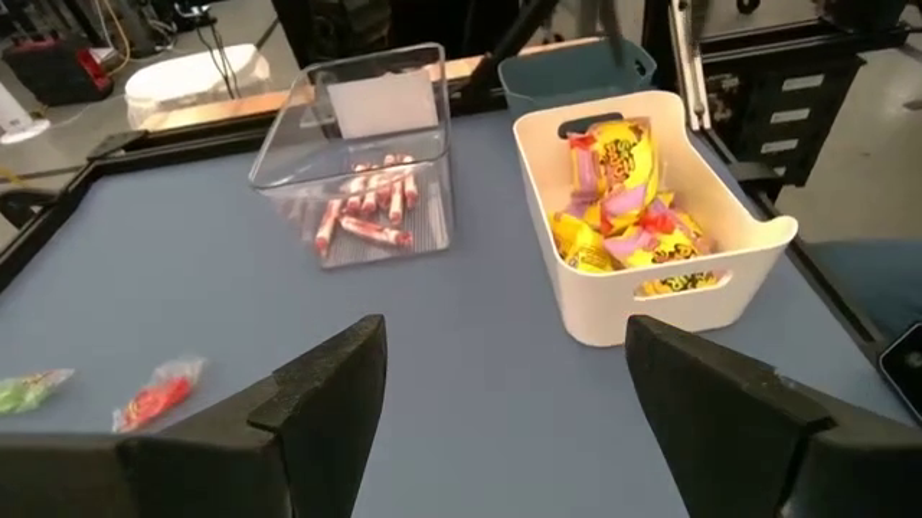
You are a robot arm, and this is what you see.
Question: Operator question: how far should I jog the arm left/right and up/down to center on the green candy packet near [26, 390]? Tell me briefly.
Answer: Translate 34.5 centimetres left and 15.6 centimetres down.

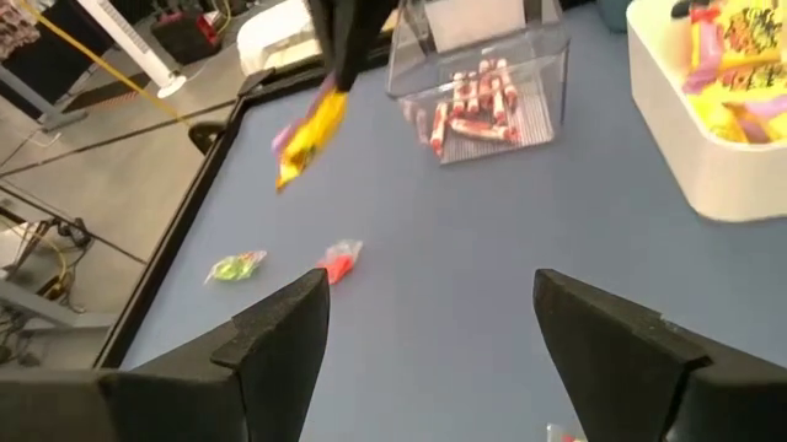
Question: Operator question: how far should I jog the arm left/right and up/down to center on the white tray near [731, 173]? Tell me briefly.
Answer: Translate 19.2 centimetres right and 0.3 centimetres up.

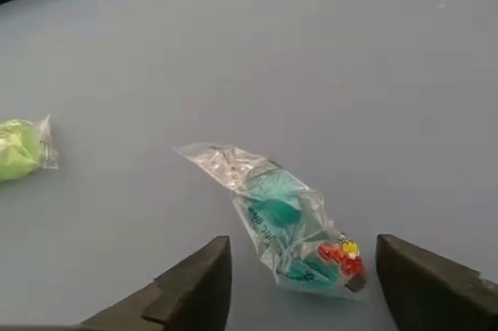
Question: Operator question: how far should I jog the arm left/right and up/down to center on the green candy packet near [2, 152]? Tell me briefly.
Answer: Translate 12.0 centimetres left and 2.4 centimetres up.

